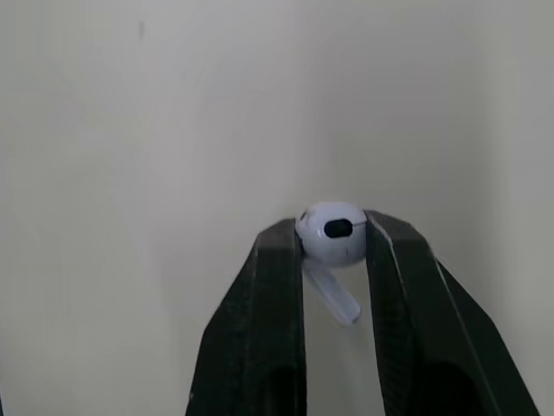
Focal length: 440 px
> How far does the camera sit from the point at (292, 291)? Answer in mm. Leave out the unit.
70
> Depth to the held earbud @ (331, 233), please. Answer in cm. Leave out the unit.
9.3
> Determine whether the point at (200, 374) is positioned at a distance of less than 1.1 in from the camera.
no
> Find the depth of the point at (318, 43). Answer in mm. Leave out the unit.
115
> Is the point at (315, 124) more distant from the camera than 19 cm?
no
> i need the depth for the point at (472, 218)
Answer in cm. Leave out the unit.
12.3
